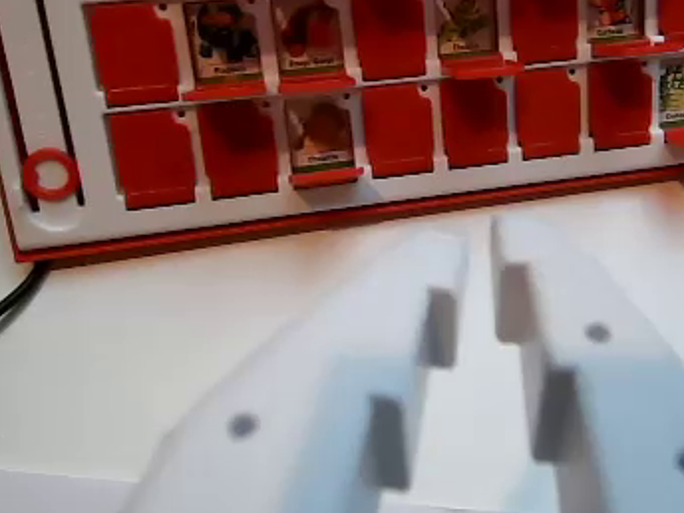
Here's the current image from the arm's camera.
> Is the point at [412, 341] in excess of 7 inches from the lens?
No
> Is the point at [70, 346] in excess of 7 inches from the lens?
Yes
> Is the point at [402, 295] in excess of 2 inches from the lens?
Yes
